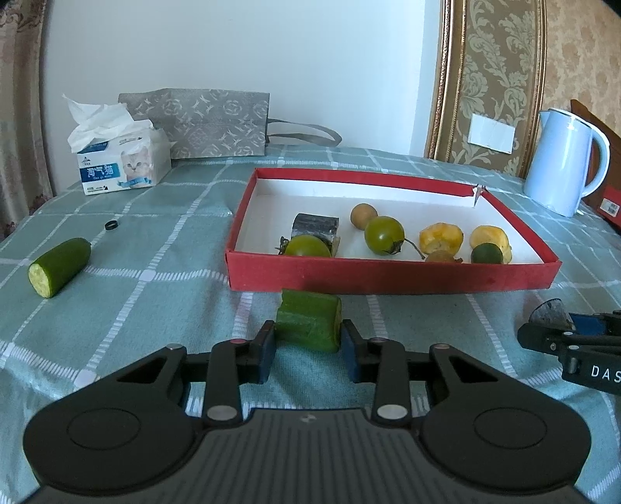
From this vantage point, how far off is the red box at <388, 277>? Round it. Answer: That's 20 centimetres.
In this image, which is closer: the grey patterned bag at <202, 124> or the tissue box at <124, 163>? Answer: Going with the tissue box.
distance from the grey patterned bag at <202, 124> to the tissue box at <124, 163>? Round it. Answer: Somewhere around 17 centimetres.
